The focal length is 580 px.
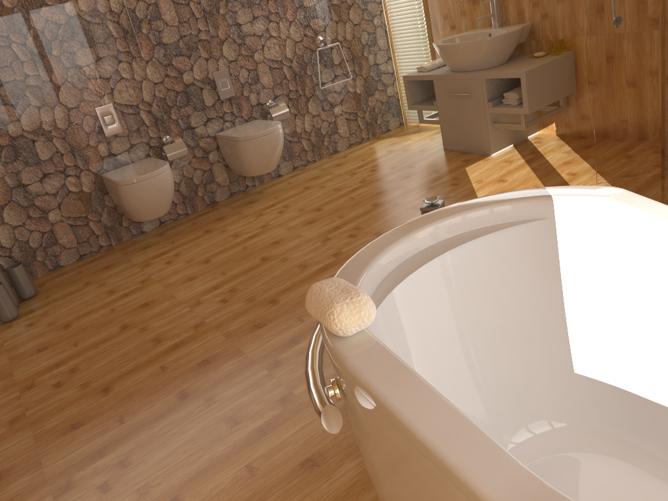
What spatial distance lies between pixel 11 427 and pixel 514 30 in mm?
3572

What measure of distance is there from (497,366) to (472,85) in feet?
9.11

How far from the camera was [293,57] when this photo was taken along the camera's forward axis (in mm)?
4589

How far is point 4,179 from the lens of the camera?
3.64 m

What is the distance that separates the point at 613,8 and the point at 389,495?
260 cm

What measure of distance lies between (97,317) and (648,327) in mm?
2653

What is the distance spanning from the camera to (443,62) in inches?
172

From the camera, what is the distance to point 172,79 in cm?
409

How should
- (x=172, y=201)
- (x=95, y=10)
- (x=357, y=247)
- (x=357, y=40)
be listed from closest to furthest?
(x=357, y=247) → (x=95, y=10) → (x=172, y=201) → (x=357, y=40)

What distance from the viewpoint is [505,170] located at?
3703 millimetres

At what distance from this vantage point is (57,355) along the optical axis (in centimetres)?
281

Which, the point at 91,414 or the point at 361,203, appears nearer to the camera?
the point at 91,414

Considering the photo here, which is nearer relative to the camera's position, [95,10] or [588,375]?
[588,375]

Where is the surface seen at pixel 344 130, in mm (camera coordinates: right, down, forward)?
(88, -1037, 5010)

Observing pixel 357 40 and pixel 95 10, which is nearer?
pixel 95 10

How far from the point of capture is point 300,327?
2.53 meters

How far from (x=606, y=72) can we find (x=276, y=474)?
2456mm

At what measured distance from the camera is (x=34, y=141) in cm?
369

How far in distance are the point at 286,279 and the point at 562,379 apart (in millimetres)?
1673

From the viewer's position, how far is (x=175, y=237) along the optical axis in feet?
13.1

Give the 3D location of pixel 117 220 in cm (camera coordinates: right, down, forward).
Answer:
(-153, -21, 409)

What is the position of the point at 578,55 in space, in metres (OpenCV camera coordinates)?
(1.58, -1.26, 3.75)

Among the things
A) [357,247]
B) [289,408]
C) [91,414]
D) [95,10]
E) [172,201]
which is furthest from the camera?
[172,201]
